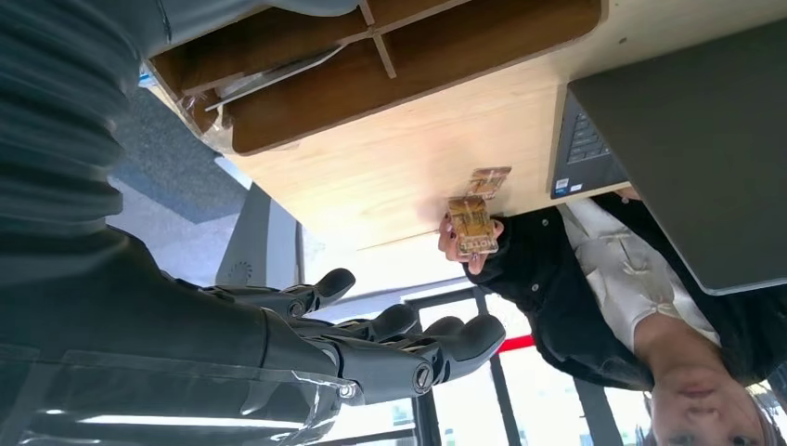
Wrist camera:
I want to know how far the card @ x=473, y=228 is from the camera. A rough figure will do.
56 centimetres.
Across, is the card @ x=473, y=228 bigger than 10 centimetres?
Nope.
